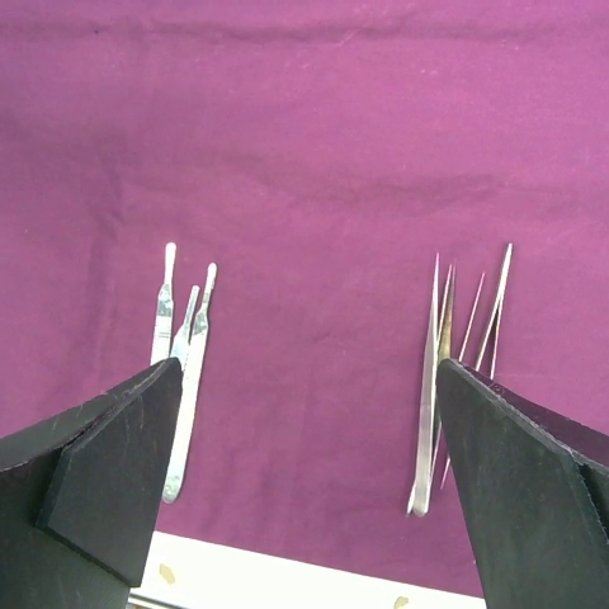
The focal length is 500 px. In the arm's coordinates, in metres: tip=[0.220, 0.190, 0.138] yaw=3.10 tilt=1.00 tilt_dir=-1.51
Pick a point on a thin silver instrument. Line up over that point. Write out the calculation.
Thin silver instrument: at (192, 379)
Going straight down, the gripper lands at: (347, 371)
Offset right in the picture ≈ -0.088 m
Offset up in the picture ≈ -0.006 m
Picture right, in the arm's axes = (cos(yaw), sin(yaw)) = (cos(3.10), sin(3.10)) = (-0.999, 0.042)
Picture up, in the arm's axes = (-sin(yaw), cos(yaw)) = (-0.042, -0.999)
Move = offset right × picture right + offset up × picture up = -0.088 × (-0.999, 0.042) + (-0.006) × (-0.042, -0.999) = (0.088, 0.002) m
Target = tip + move = (0.220, 0.190) + (0.088, 0.002) = (0.308, 0.192) m
Distance to move = √(0.088² + 0.002²) = 0.088 m
Lined up before moving (within 0.02 m)? 0.088 ≥ 0.02, so no
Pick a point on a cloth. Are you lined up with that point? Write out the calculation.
Cloth: at (319, 145)
Going straight down, the gripper lands at: (347, 371)
Offset right in the picture ≈ -0.015 m
Offset up in the picture ≈ 0.124 m
Picture right, in the arm's axes = (cos(yaw), sin(yaw)) = (cos(3.10), sin(3.10)) = (-0.999, 0.042)
Picture up, in the arm's axes = (-sin(yaw), cos(yaw)) = (-0.042, -0.999)
Move = offset right × picture right + offset up × picture up = -0.015 × (-0.999, 0.042) + 0.124 × (-0.042, -0.999) = (0.010, -0.125) m
Target = tip + move = (0.220, 0.190) + (0.010, -0.125) = (0.230, 0.065) m
Distance to move = √(0.010² + (-0.125)²) = 0.125 m
Lined up (within 0.02 m)? 0.125 ≥ 0.02, so no
